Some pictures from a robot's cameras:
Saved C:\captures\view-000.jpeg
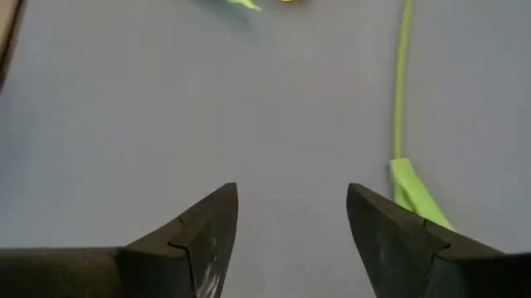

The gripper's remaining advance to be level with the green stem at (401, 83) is 12.5 centimetres.
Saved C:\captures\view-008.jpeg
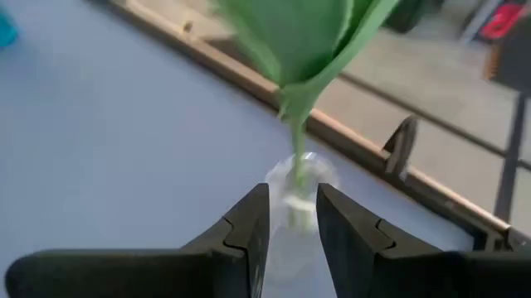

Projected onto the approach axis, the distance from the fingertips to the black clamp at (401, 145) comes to 19.5 centimetres.
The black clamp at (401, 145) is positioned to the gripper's right.
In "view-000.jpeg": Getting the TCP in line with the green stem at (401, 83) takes 9.5 centimetres to the right and 3.1 centimetres up.
